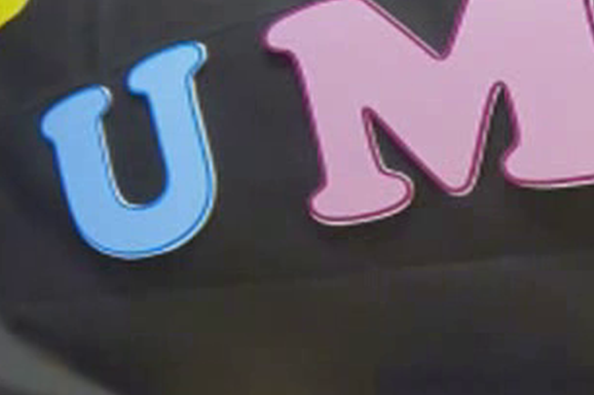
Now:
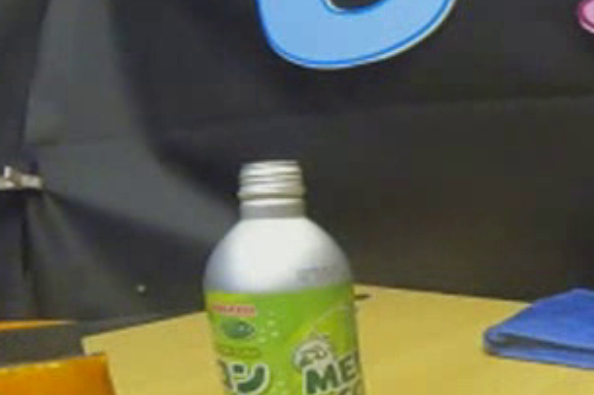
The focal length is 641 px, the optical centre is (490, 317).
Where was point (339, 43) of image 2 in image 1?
[133, 236]
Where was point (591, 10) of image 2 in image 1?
[317, 203]
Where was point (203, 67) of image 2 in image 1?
[28, 248]
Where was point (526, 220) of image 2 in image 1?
[304, 378]
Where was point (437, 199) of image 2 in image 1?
[231, 364]
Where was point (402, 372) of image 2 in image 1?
out of view
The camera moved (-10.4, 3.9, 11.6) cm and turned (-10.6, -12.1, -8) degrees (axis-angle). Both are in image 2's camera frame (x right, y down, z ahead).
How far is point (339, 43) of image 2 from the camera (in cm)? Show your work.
Match in image 1: (133, 236)
Lens distortion: too large to triangulate
Estimated depth ~ 70.1 cm
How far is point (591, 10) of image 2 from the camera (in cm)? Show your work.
Match in image 1: (317, 203)
Lens distortion: too large to triangulate
Estimated depth ~ 52.6 cm
